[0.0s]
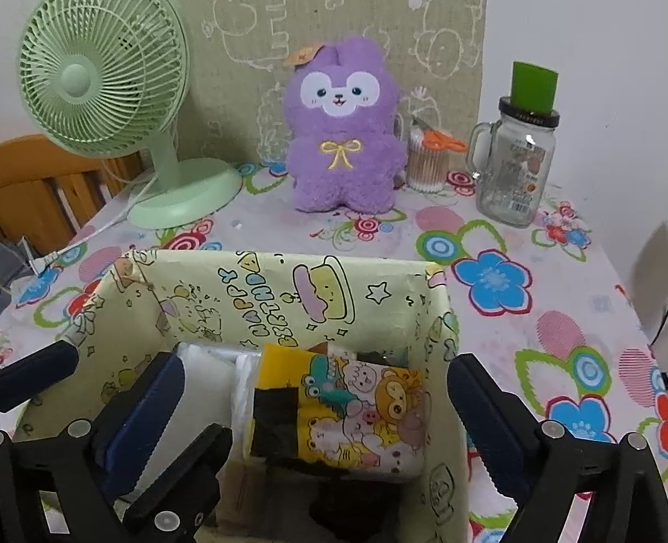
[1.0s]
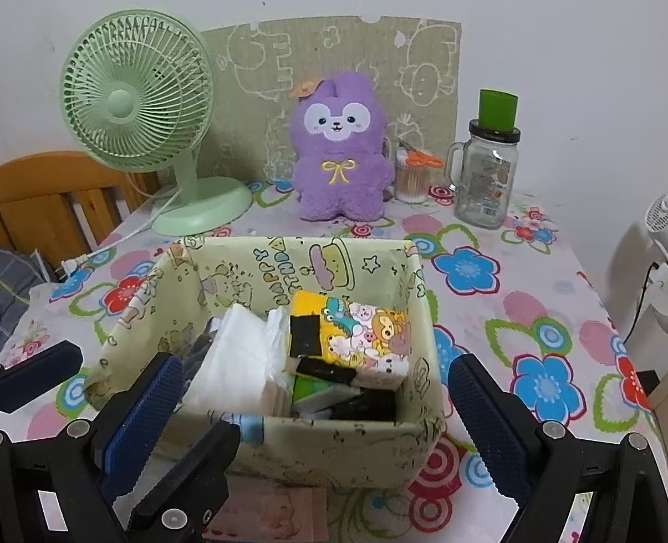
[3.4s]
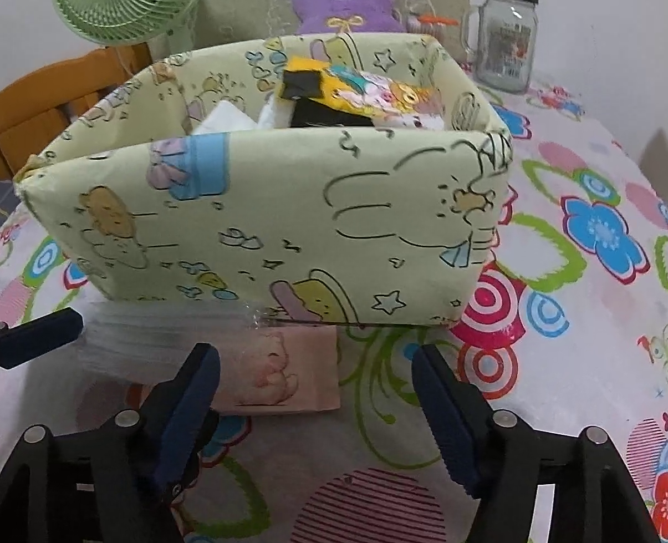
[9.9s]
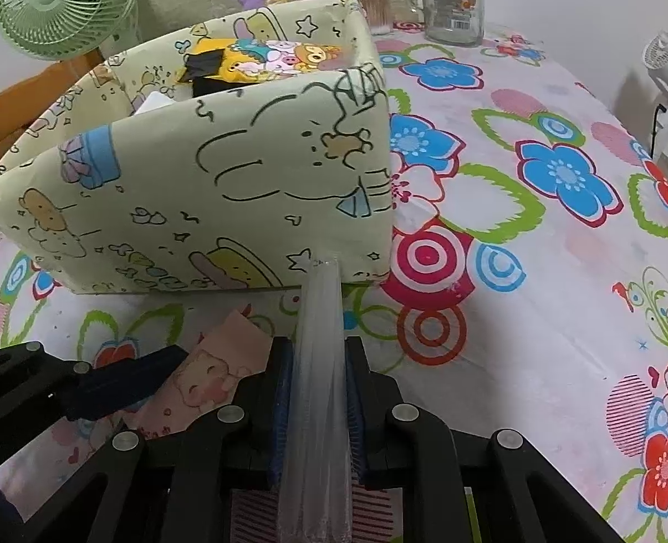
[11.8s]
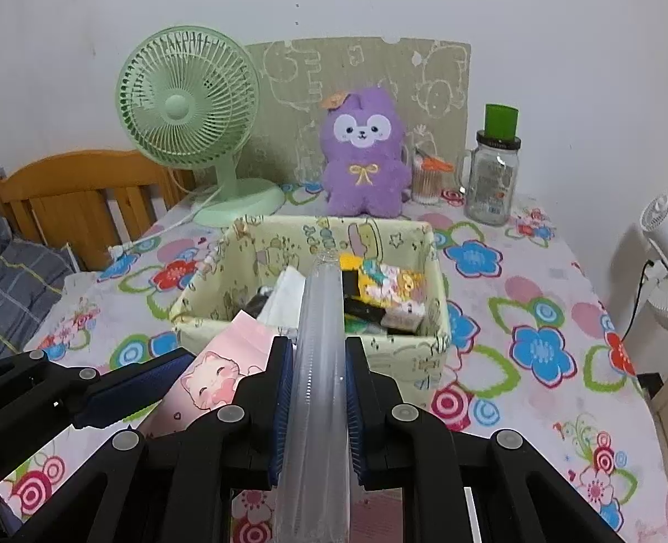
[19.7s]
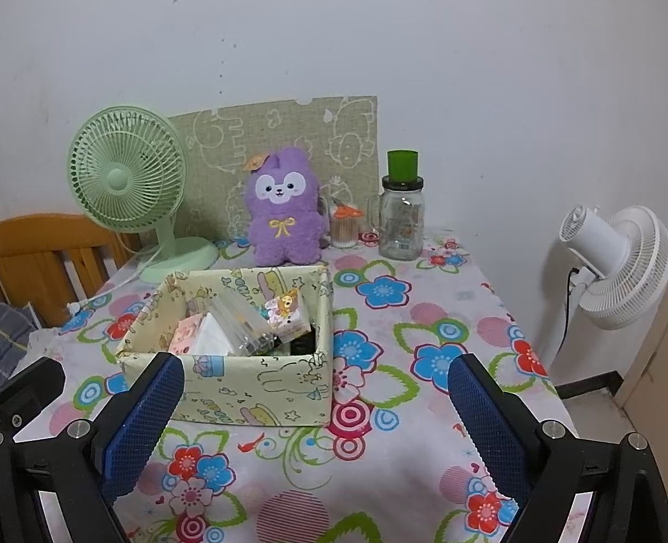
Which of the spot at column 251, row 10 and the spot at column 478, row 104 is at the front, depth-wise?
The spot at column 251, row 10.
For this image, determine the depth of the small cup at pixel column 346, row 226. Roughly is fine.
Around 633 millimeters.
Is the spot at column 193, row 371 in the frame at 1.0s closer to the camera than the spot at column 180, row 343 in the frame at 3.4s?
No.
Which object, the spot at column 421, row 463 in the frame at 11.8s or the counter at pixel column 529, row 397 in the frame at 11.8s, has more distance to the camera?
The counter at pixel column 529, row 397 in the frame at 11.8s.
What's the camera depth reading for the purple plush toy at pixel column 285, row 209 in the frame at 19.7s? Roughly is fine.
Around 577 millimeters.
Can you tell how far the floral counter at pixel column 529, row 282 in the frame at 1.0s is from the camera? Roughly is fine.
Around 354 millimeters.
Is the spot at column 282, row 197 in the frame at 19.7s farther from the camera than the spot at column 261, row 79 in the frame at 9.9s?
Yes.
